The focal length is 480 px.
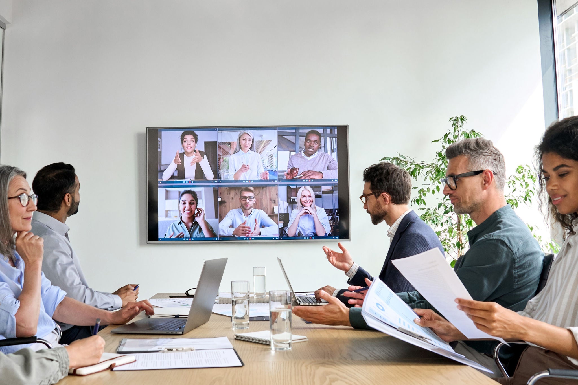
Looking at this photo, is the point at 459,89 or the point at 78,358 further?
the point at 459,89

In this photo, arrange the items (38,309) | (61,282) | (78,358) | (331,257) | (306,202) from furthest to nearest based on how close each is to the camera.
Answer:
(306,202)
(331,257)
(61,282)
(38,309)
(78,358)

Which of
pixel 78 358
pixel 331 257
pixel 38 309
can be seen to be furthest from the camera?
pixel 331 257

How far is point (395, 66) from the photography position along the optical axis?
405 centimetres

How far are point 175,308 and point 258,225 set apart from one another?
74.3 inches

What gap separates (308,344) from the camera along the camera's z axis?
1.41 meters

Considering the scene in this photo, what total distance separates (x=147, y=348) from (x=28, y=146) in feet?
10.8

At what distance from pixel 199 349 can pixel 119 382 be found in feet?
1.02

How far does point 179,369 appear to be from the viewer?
3.72 ft

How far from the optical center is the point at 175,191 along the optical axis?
3.92 metres

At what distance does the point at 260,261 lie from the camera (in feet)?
12.9

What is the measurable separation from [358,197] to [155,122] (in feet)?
5.86

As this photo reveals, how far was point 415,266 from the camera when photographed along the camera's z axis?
49.6 inches

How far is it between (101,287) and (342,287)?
1.97 m

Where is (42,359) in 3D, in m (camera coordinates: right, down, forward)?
(-0.55, 0.37, 1.07)

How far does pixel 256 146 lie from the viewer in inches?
155

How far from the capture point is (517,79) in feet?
13.3

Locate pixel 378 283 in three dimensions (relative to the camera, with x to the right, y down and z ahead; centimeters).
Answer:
(25, 26, 137)

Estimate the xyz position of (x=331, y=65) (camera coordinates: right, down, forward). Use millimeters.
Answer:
(359, -1067, 4043)

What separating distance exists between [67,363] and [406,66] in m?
3.62

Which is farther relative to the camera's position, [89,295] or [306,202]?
[306,202]

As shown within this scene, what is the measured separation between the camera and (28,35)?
4.05 metres
